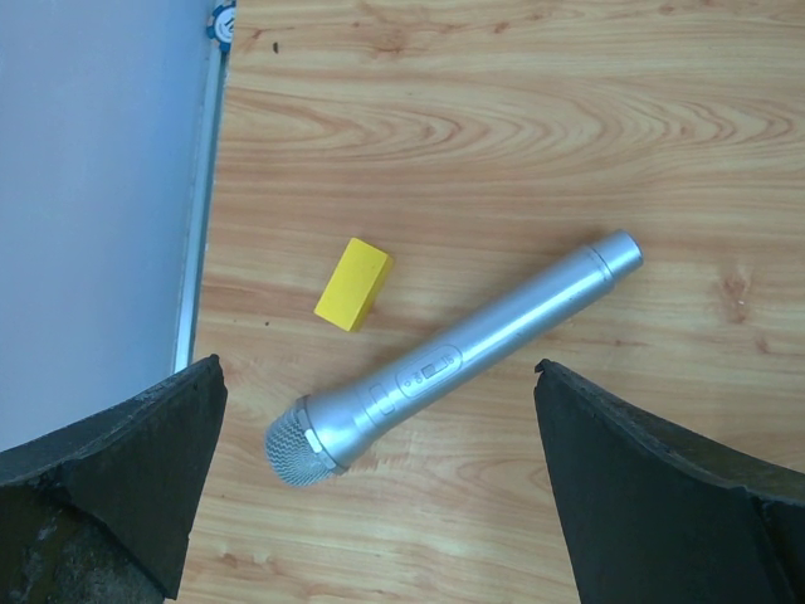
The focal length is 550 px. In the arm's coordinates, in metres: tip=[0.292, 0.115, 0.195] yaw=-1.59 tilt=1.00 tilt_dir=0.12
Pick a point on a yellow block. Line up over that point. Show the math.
Yellow block: pixel (365, 263)
Where the gripper would land: (433, 364)
Error right in the image ≈ -0.040 m
Error up in the image ≈ 0.057 m
Image right, in the arm's axes = (cos(yaw), sin(yaw)) = (cos(-1.59), sin(-1.59)) = (-0.019, -1.000)
Image up, in the arm's axes = (-sin(yaw), cos(yaw)) = (1.000, -0.019)
Move = error right × image right + error up × image up = -0.040 × (-0.019, -1.000) + 0.057 × (1.000, -0.019) = (0.058, 0.039) m
Target = tip + move = (0.292, 0.115) + (0.058, 0.039) = (0.350, 0.154) m
Length of the move = √(0.058² + 0.039²) = 0.070 m
Lined up to begin with (within 0.02 m)? 0.070 ≥ 0.02, so no
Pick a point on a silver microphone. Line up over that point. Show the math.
Silver microphone: pixel (332, 424)
Where the gripper would land: (433, 364)
Error right in the image ≈ -0.053 m
Error up in the image ≈ -0.034 m
Image right, in the arm's axes = (cos(yaw), sin(yaw)) = (cos(-1.59), sin(-1.59)) = (-0.019, -1.000)
Image up, in the arm's axes = (-sin(yaw), cos(yaw)) = (1.000, -0.019)
Move = error right × image right + error up × image up = -0.053 × (-0.019, -1.000) + (-0.034) × (1.000, -0.019) = (-0.033, 0.054) m
Target = tip + move = (0.292, 0.115) + (-0.033, 0.054) = (0.259, 0.169) m
Length of the move = √((-0.033)² + 0.054²) = 0.063 m
Lined up to begin with (within 0.02 m)? 0.063 ≥ 0.02, so no
